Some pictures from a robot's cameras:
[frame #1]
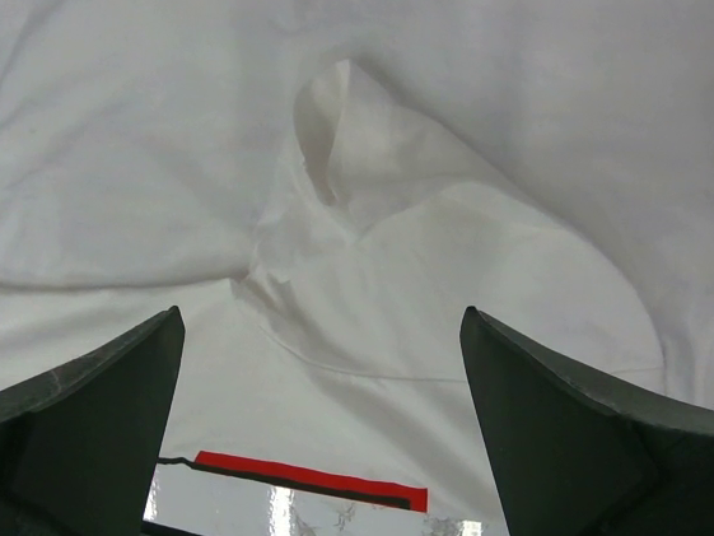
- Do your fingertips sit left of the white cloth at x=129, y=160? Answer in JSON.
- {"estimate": false}
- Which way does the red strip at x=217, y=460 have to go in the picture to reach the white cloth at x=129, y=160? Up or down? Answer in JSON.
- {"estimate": "up"}
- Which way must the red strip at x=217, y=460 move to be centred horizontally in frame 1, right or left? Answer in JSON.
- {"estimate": "right"}
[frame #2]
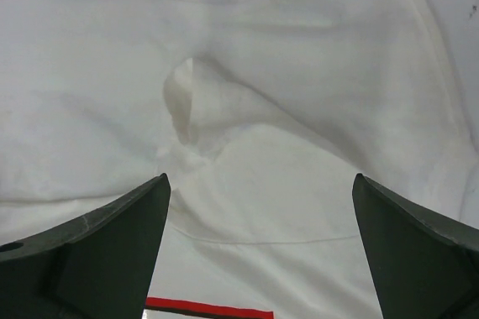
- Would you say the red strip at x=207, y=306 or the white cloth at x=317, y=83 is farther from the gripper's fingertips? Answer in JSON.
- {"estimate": "red strip"}
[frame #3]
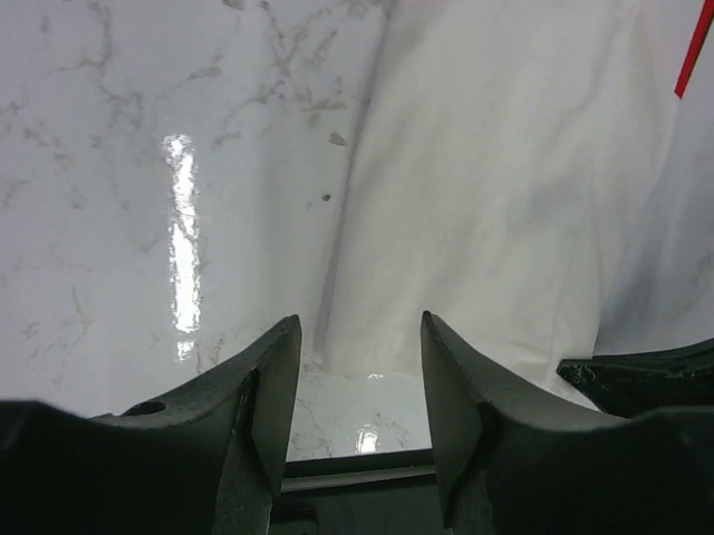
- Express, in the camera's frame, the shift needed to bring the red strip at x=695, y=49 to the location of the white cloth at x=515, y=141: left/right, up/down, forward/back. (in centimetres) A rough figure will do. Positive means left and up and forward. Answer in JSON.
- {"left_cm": 12, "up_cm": -6, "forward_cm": -1}
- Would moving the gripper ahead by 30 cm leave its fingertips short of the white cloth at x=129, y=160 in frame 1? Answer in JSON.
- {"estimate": false}
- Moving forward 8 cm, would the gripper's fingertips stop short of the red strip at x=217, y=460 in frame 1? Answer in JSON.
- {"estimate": false}
